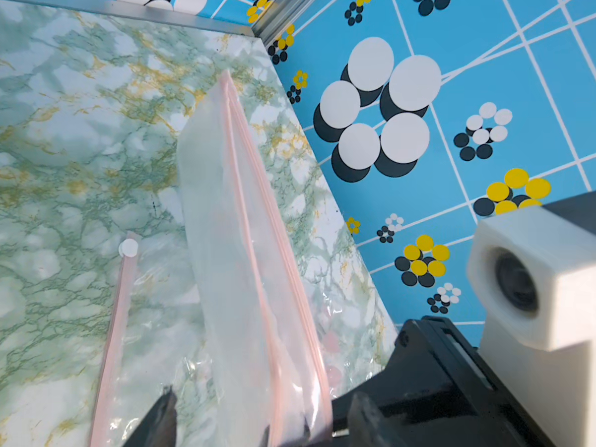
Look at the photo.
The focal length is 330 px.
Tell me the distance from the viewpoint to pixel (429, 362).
0.157 metres.

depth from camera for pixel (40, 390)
0.217 metres.

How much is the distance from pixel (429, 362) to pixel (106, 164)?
0.308 metres.

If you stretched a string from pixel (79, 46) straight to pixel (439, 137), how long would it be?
0.521 metres.

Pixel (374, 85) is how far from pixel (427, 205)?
0.216 metres.

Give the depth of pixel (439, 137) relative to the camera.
0.576 metres.

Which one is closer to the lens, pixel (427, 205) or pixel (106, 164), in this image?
Pixel (106, 164).

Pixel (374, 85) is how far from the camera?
0.605 metres.

